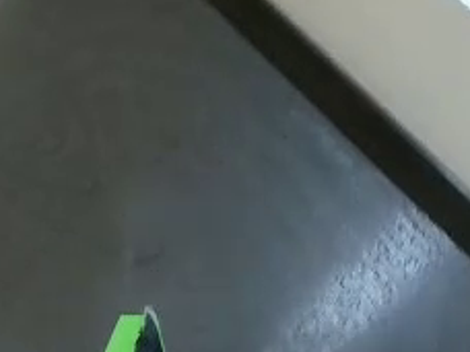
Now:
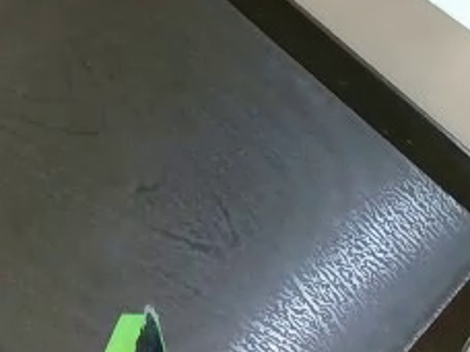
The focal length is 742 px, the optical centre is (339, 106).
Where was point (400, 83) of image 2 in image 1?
[442, 138]
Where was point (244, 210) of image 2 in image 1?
[254, 287]
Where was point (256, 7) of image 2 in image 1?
[276, 45]
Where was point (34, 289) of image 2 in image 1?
out of view
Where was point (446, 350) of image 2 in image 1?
out of view
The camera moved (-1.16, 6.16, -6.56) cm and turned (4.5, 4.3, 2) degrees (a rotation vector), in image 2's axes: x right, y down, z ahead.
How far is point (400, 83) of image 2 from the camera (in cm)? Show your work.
Same point in image 1: (442, 138)
Lens distortion: small
With the camera's turn undone = (442, 138) rotated by (-4.5, -4.3, -2) degrees = (388, 194)
Parallax in y = 194 - 83 = 111 px
Pixels from centre = 194 - 106 = 88 px
Depth = (focal length * move down - pixels from centre * move ahead) / parallax = (742 * 6.16 - 88 * (-6.56)) / 111 = (4570.72 - (-577.28)) / 111 = 5148 / 111 = 46.4 cm
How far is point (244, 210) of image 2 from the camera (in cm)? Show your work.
Same point in image 1: (254, 287)
Lens distortion: too large to triangulate
Depth by eye ~ 41.8 cm
